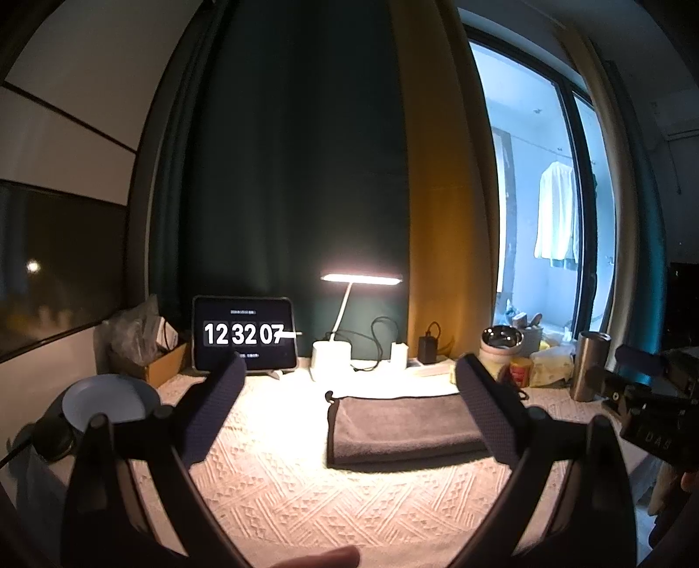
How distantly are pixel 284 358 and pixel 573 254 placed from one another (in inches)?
79.54

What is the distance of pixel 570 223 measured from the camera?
139.9cm

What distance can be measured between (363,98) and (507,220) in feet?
7.24

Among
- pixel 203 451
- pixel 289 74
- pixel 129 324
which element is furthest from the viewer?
pixel 289 74

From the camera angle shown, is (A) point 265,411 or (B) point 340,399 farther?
(B) point 340,399

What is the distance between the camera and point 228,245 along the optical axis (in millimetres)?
618

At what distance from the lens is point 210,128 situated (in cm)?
55.0

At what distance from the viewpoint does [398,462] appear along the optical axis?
1.039 ft

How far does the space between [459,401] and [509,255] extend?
2.27 m

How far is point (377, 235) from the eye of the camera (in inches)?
25.59

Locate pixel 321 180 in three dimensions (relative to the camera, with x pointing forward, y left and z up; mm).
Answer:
(620, 63, 251)

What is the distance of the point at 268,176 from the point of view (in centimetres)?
61.3

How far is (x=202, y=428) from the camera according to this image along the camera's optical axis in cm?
6.8

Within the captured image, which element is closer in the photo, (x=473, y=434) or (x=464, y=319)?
(x=473, y=434)

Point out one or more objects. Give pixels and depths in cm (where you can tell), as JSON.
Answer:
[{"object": "blue plate", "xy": [109, 400]}, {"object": "grey towel", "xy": [406, 426], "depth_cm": 39.9}, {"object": "cream knitted tablecloth", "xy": [284, 494], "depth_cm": 24.1}]

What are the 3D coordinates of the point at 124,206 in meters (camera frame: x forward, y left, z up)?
(0.459, 0.538, 0.185)

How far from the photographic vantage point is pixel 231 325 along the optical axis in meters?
0.57

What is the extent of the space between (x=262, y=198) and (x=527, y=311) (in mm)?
2652
